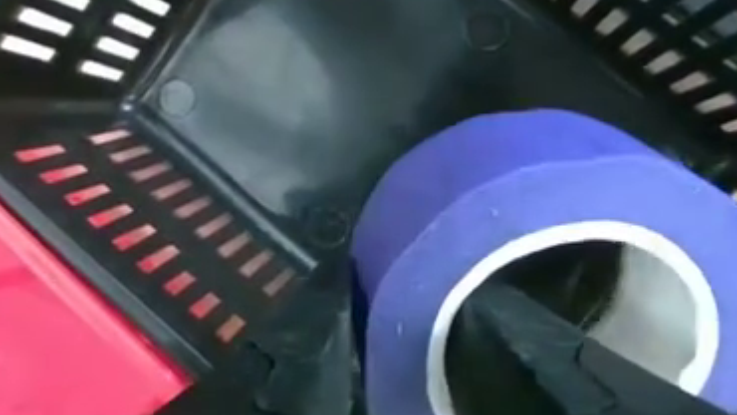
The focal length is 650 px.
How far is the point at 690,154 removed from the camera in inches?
5.88

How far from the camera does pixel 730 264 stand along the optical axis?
0.090 meters

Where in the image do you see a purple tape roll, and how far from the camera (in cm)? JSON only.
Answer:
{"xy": [566, 190], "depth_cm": 8.1}

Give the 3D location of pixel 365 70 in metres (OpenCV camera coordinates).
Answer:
(-0.001, -0.034, 0.158)

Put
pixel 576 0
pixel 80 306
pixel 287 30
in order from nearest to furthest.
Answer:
pixel 80 306 → pixel 576 0 → pixel 287 30

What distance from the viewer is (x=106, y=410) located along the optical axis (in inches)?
6.98

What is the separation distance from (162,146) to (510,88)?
0.290 ft

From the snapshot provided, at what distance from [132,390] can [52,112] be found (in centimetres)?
7.8

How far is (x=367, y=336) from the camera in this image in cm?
8.7

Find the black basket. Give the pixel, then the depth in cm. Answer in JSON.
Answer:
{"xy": [287, 30], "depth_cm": 16.0}

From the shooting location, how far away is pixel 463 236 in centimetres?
8.2

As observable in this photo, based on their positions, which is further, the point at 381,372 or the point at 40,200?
the point at 40,200

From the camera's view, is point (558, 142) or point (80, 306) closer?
point (558, 142)

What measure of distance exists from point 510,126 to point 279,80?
8.3 centimetres

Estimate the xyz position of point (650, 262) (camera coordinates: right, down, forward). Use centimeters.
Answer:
(4.0, 0.8, 9.5)

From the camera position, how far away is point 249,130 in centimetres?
16.4

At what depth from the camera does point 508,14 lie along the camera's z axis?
15.1cm

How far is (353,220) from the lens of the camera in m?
0.163

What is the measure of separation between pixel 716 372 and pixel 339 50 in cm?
10.5
